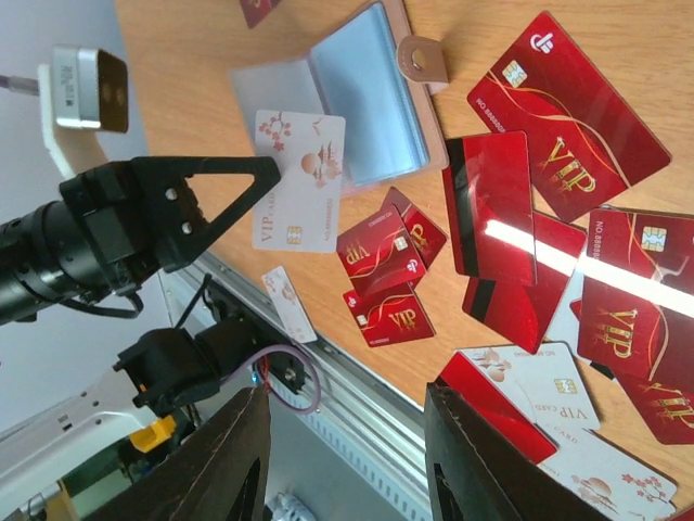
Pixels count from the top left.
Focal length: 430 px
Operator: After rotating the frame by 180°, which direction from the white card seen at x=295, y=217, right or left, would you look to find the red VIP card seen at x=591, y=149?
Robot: left
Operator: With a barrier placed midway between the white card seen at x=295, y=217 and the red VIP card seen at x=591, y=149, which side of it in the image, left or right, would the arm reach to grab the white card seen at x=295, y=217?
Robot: left
